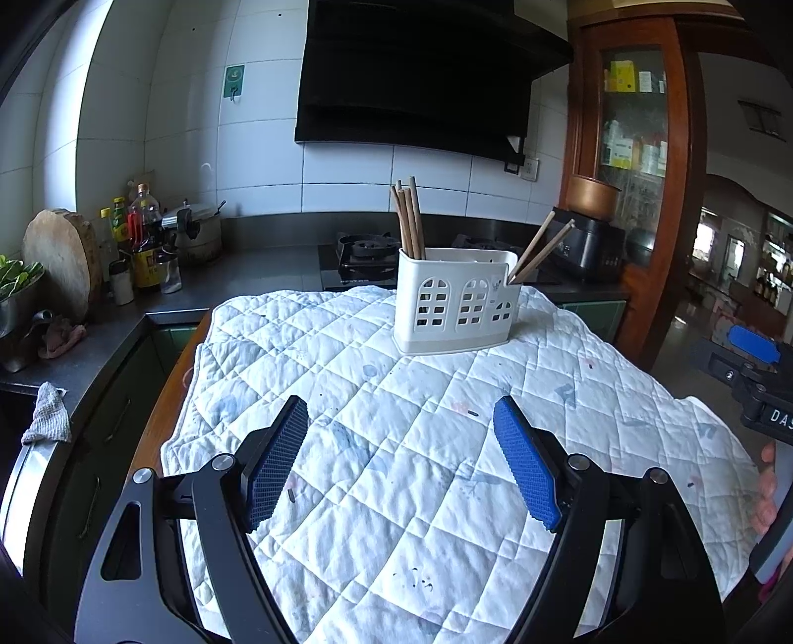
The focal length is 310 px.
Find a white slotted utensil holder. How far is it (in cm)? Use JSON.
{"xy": [455, 300], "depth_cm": 41.9}
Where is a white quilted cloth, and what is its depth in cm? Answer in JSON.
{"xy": [406, 535], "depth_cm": 20.3}
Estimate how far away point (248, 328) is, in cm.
47.2
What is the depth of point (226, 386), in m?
0.342
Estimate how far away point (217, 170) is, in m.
0.860
